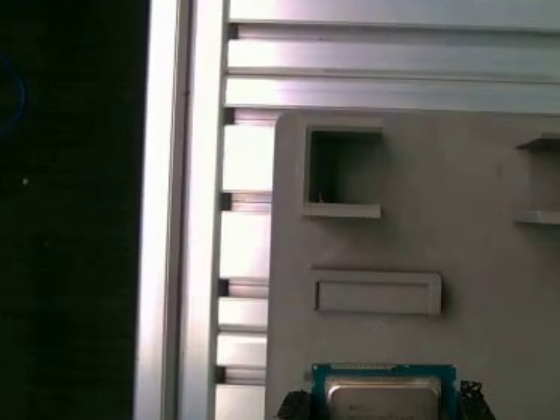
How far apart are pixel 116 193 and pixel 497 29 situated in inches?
39.01

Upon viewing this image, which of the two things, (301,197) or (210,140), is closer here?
(301,197)

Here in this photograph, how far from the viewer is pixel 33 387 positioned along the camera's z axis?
1187 millimetres

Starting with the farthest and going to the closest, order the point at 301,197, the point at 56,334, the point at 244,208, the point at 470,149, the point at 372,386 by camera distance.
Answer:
the point at 56,334, the point at 244,208, the point at 470,149, the point at 301,197, the point at 372,386

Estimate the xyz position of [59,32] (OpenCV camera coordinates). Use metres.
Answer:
(-0.421, -0.343, 1.179)

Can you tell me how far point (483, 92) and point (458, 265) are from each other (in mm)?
81

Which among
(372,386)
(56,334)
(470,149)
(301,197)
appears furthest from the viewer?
(56,334)

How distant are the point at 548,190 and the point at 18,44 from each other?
3.820 ft

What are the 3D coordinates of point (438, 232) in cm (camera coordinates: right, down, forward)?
(7.1, 1.0, 26.2)

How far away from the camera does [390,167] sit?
265 mm

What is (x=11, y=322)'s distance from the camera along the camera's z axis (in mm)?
1191

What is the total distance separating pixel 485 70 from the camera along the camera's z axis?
0.870 feet

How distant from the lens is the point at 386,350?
0.265 meters

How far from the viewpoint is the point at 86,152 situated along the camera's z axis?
1.174m

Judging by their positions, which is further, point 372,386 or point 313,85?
point 313,85

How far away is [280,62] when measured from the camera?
0.278 m

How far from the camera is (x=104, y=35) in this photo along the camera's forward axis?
1.166 metres

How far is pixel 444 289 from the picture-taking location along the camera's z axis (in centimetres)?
26.2

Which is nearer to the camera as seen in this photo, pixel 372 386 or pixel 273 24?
pixel 372 386

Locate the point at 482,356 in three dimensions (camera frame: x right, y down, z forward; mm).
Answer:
(90, 65, 260)

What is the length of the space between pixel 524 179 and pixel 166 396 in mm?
192

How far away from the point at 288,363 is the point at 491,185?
0.397ft

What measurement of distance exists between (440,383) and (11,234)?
3.864 feet
